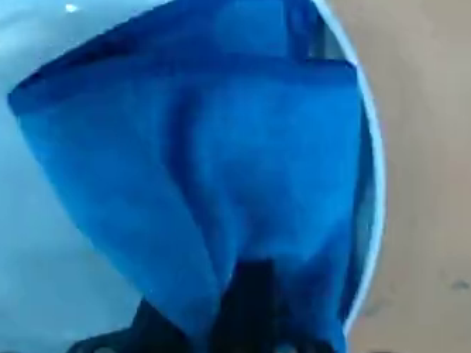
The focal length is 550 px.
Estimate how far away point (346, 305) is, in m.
0.17
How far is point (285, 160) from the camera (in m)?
0.14
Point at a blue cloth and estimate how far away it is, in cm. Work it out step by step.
Position in the image: (192, 136)
Endpoints: (108, 257), (360, 115)
Size in pixels = √((360 - 108)² + (257 - 115)²) = 289 px
Real size ≈ 7.6 cm
Depth = focal length · real size / size in pixels = 550 · 7.6 / 289 = 14.5 cm
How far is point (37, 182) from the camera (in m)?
0.18
